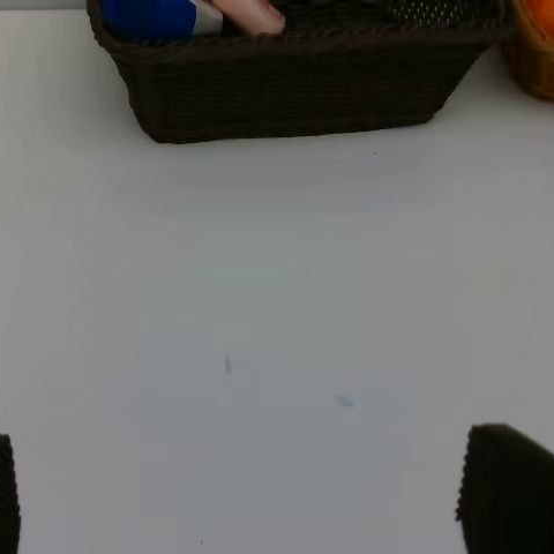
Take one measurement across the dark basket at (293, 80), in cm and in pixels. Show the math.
True span ≈ 24.8 cm
Opposite edges: (118, 72), (466, 72)
Span in pixels = 466 - 118 = 348 px
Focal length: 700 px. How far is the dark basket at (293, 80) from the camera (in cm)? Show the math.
Depth = focal length * true span / span in pixels = 700 * 24.8 / 348 = 49.9 cm
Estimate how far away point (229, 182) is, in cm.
51.5
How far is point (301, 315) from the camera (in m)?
0.448
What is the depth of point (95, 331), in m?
0.436
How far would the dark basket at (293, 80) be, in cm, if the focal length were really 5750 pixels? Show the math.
Depth = focal length * true span / span in pixels = 5750 * 24.8 / 348 = 409.8 cm
